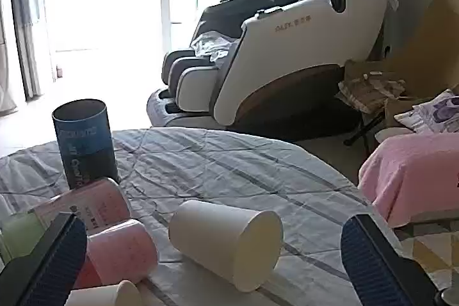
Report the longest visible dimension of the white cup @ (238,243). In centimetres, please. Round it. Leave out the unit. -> 10
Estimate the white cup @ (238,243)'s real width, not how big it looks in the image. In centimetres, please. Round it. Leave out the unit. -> 6
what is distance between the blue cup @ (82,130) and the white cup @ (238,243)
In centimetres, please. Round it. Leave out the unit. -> 22
